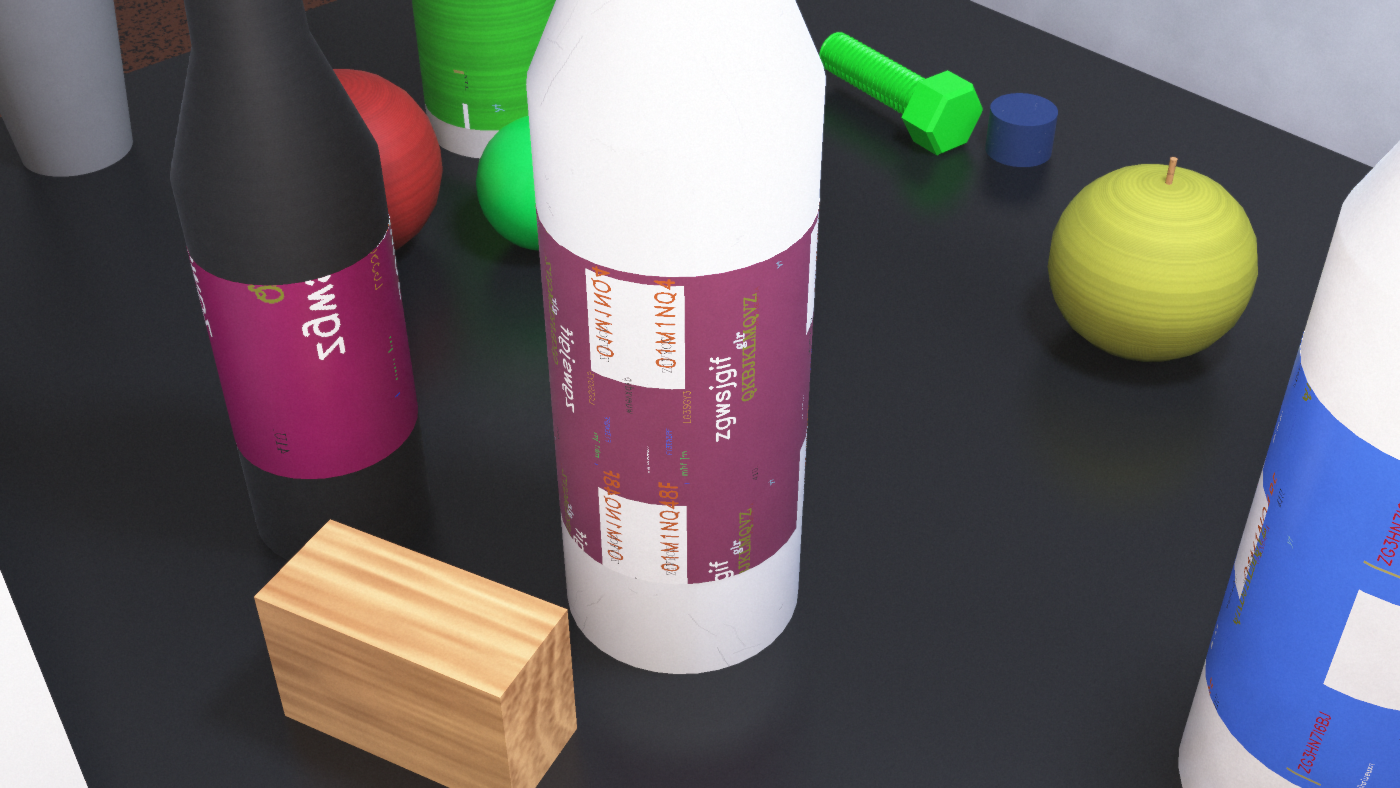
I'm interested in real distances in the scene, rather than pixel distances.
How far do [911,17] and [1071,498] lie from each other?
377 millimetres

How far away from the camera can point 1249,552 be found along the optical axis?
15.70 inches

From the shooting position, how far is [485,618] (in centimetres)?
43.6

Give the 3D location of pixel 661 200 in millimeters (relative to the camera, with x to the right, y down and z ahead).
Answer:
(-9, -47, 379)

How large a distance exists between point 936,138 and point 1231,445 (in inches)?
8.61

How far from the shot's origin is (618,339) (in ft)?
1.343

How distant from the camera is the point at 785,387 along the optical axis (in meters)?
0.434

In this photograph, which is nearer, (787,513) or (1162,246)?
(787,513)

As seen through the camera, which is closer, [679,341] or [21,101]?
[679,341]

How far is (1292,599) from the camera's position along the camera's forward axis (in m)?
0.381

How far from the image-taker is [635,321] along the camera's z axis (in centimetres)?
40.4

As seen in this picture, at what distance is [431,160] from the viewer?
25.11 inches

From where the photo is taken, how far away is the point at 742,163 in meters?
0.377

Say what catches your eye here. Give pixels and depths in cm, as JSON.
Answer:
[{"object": "bolt", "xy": [920, 101], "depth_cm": 71.9}]

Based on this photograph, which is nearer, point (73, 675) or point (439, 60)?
point (73, 675)

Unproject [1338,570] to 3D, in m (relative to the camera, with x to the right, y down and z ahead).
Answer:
(0.148, 0.041, 0.365)

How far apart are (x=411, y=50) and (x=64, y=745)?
0.550m

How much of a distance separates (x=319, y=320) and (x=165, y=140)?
328 mm
